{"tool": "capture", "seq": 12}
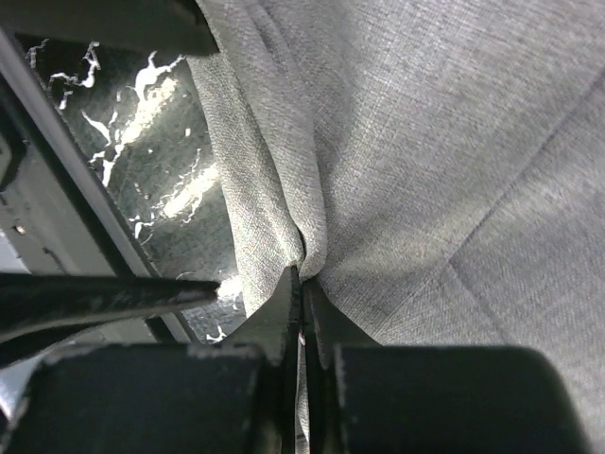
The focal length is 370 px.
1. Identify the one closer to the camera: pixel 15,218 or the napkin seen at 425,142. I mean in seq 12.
The napkin seen at 425,142 is closer to the camera.
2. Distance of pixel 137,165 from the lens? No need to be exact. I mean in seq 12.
Estimated at 189mm.
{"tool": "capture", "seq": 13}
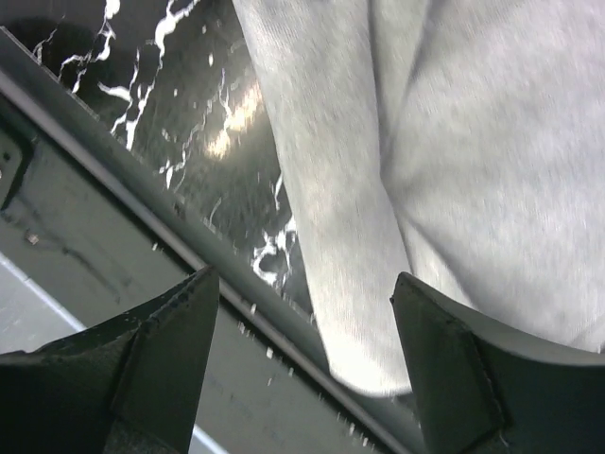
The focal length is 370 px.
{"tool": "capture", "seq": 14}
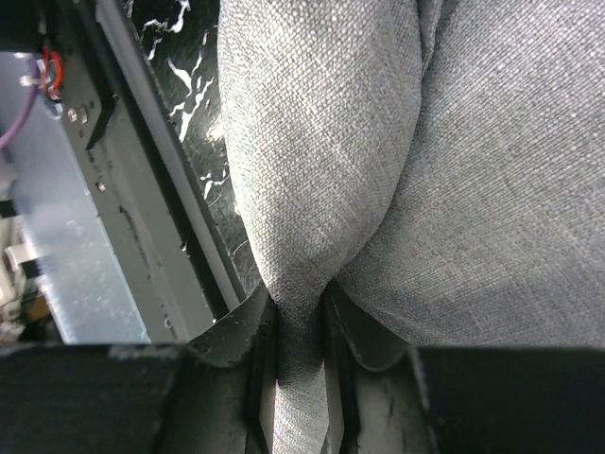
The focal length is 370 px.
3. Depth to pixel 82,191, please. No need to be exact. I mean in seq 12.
About 239mm.
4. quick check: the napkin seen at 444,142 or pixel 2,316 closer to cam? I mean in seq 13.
It looks like the napkin seen at 444,142 is nearer.
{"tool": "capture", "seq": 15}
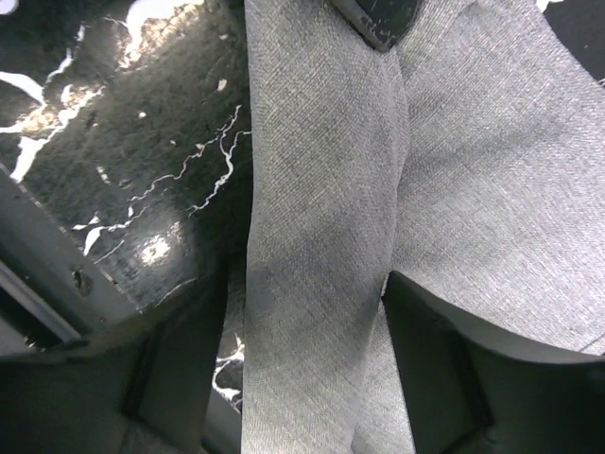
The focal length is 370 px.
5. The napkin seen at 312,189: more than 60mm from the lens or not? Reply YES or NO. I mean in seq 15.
YES
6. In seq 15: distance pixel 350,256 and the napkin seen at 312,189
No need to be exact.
Approximately 28mm.
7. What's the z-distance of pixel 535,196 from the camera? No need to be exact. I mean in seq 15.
It's roughly 156mm from the lens.
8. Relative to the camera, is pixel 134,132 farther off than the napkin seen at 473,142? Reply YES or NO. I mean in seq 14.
YES
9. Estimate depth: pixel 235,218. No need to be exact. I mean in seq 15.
146mm or so.
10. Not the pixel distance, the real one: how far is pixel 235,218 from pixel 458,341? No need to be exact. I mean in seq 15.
It comes to 94mm.
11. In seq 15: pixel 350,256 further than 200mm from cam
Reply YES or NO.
NO
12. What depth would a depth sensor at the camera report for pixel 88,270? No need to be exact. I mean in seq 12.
I'd estimate 256mm.
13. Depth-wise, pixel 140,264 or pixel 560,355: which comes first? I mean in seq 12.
Pixel 560,355 is in front.
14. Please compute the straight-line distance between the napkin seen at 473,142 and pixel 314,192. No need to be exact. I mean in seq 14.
It's about 44mm.
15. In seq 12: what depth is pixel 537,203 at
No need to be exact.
About 102mm.
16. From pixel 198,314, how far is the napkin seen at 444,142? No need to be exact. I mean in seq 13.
Best guess: 141mm.
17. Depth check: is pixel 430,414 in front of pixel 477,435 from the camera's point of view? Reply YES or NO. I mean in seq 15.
NO
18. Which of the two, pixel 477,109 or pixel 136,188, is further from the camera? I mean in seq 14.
That's pixel 136,188.
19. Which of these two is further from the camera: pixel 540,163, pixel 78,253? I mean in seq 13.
The more distant is pixel 78,253.
